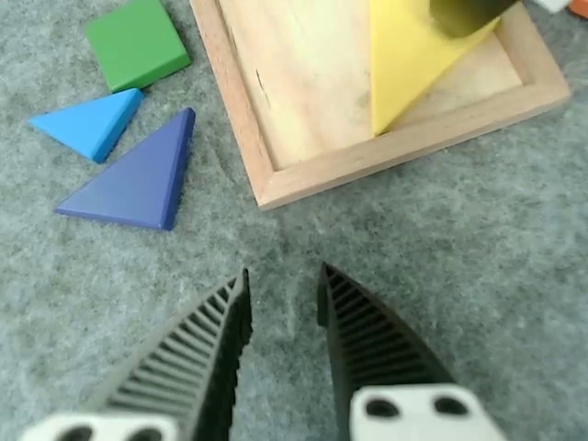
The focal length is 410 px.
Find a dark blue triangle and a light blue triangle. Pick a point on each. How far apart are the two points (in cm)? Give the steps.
Dark blue triangle: at (137, 179), depth ≈ 15.1 cm
Light blue triangle: at (92, 125), depth ≈ 15.8 cm
Offset in the image plane ≈ 2.9 cm
Depth offset = 15.8 - 15.1 = 0.7 cm
Total distance = √(offset in the image plane² + depth offset²) = √(2.9² + 0.7²) = 3.0 cm
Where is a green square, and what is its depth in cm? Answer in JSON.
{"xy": [135, 42], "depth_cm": 15.9}
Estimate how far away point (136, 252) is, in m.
0.153
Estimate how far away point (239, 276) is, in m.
0.121
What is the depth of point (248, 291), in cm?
12.2
